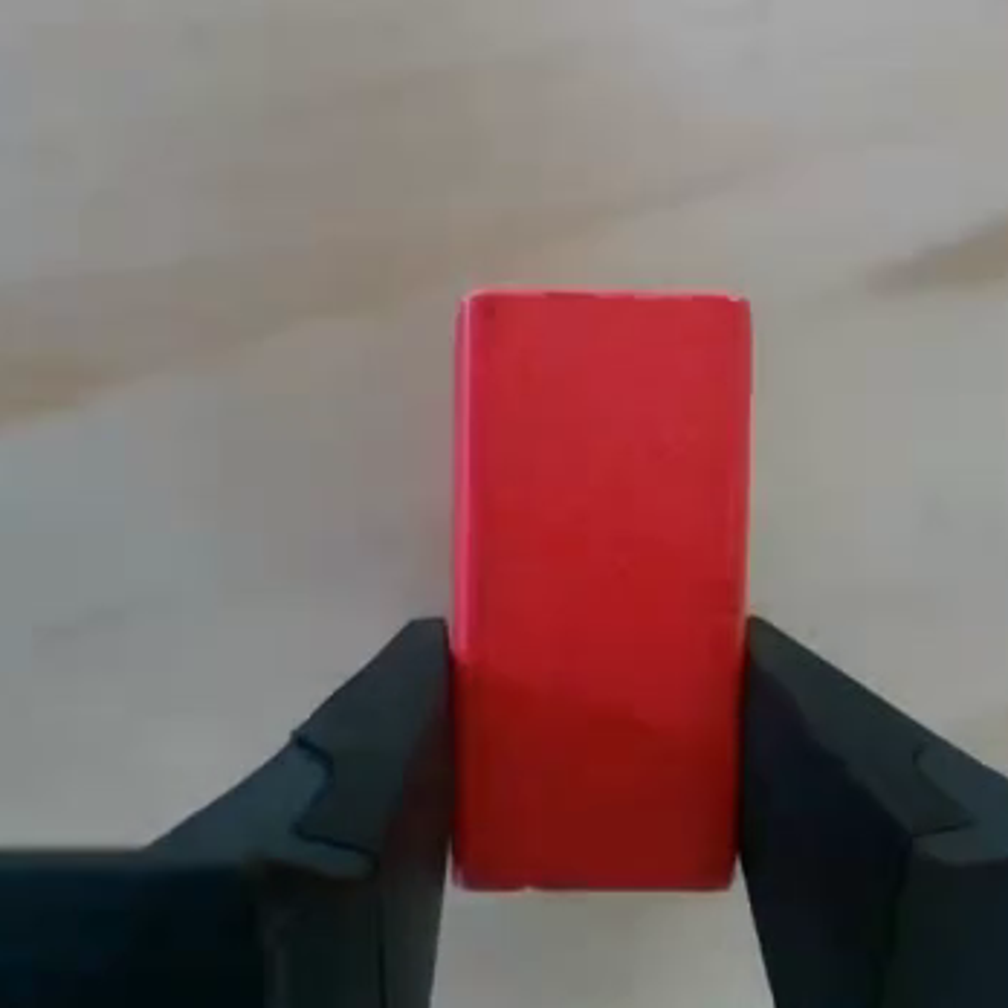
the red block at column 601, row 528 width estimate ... 3 centimetres
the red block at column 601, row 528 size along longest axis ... 6 centimetres
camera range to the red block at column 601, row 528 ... 9 centimetres
